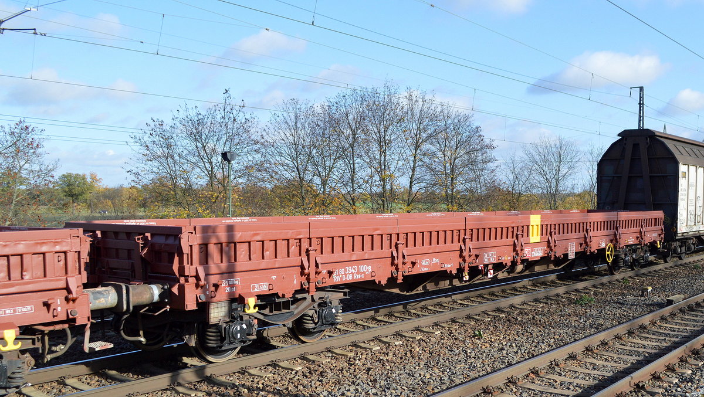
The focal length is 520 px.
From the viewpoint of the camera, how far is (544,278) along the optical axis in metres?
14.3

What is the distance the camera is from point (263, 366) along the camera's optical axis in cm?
674

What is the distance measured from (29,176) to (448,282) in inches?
571

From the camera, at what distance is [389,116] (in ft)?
79.0

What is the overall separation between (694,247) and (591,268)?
7.75 meters

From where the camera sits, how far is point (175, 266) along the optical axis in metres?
5.80

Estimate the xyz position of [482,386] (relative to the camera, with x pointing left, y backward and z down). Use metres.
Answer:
(-1.51, -5.95, 2.17)

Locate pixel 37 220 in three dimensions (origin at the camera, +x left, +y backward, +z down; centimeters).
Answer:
(1028, -1683, 73)

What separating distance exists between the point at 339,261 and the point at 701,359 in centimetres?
528

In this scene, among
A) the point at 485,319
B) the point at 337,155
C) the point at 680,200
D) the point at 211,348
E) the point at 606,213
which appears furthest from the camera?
the point at 337,155

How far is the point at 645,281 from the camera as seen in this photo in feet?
47.9

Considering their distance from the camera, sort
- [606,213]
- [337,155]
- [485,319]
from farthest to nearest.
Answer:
[337,155] → [606,213] → [485,319]

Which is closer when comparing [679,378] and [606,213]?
[679,378]

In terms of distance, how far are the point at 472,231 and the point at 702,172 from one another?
1451cm

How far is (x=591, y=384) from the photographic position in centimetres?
627

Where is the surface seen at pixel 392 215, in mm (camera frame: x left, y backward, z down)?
(-987, -12477, 412)

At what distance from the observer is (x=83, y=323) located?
538 centimetres

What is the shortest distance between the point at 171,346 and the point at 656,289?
11783 millimetres

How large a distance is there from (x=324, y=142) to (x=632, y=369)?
699 inches

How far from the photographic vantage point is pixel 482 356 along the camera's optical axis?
7301 mm

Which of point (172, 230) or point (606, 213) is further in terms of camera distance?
point (606, 213)

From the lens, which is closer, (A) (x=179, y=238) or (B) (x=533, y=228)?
(A) (x=179, y=238)

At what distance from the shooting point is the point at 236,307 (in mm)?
6379
